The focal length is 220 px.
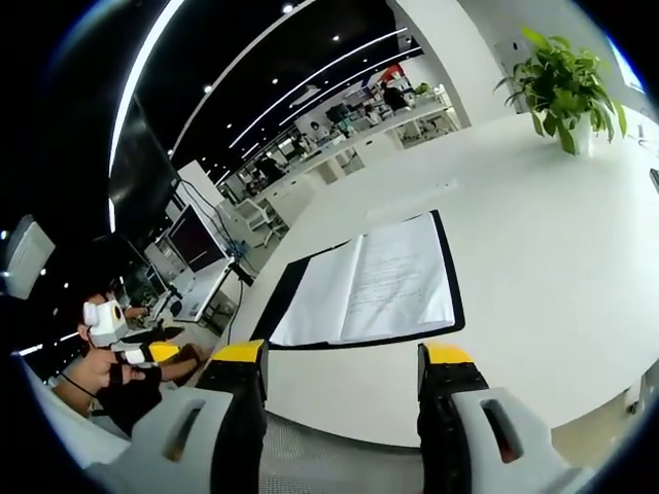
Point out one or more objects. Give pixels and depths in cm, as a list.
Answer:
- folder [376, 279]: 40.6 cm

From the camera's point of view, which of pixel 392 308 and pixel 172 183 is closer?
pixel 392 308

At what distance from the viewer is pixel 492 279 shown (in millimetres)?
265

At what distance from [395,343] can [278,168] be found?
4.991m

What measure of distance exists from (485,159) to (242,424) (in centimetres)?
77.8

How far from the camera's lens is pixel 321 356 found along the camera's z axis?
344 mm

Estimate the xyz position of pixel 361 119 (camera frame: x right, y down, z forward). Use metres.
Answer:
(0.462, -2.585, 3.700)

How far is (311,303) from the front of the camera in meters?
0.473

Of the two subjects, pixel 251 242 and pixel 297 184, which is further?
pixel 251 242

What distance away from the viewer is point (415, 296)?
32.0 centimetres

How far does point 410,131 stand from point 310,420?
4.879 metres

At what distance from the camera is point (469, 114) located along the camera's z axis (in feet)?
6.272

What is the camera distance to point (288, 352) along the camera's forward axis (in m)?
0.394

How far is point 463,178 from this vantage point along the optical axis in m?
0.514

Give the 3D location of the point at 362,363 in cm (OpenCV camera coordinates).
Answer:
(3.6, 16.7, 29.1)

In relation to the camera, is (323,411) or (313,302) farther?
(313,302)

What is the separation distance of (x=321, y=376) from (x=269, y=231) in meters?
3.430

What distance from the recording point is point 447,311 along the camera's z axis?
0.880ft
